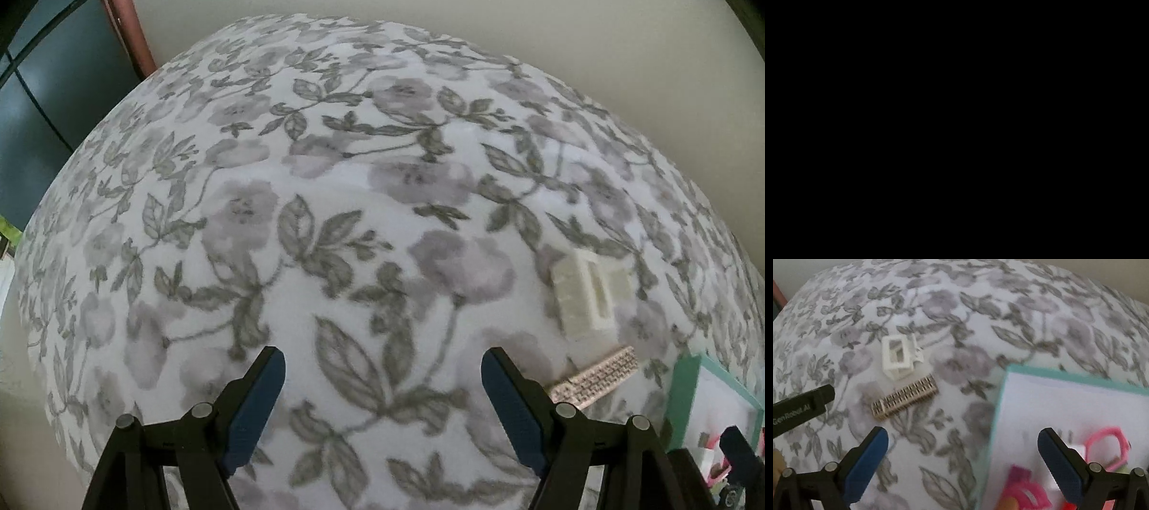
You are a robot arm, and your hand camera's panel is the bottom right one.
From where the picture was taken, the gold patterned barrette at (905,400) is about 18.9 cm away.
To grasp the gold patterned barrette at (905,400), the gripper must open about 2.2 cm.
